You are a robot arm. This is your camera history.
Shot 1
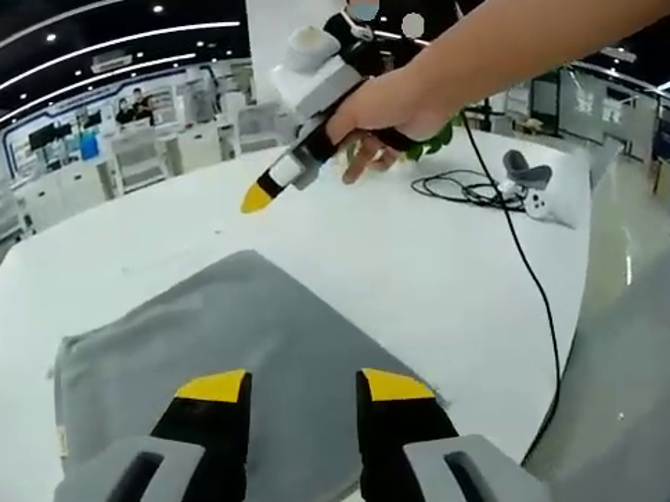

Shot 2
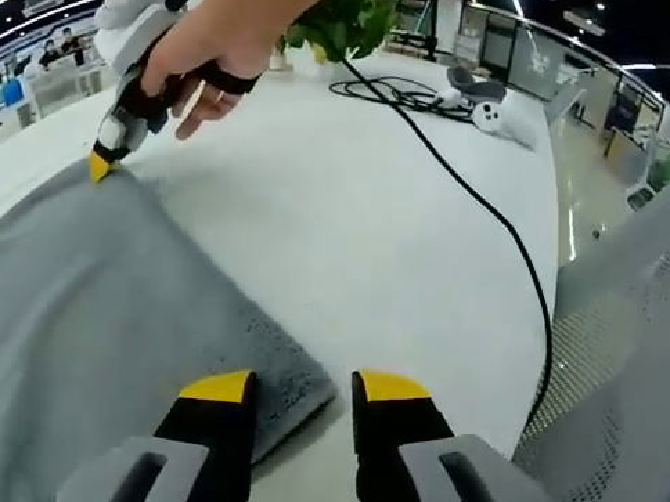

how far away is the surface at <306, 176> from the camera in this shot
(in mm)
269 mm
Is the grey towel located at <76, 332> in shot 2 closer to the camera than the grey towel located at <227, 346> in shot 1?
Yes
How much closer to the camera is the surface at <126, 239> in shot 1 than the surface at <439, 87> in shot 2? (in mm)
159 mm
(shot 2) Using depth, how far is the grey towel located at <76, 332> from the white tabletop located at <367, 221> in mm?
223 mm
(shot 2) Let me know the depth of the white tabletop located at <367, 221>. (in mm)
228 mm
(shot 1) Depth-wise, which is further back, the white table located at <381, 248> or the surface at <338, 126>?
The white table located at <381, 248>
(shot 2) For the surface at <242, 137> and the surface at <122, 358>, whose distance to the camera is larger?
The surface at <242, 137>
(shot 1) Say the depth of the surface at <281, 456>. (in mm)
199 mm
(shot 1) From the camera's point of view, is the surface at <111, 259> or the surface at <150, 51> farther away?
The surface at <150, 51>
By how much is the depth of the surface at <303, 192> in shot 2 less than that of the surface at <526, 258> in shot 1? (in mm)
177 mm
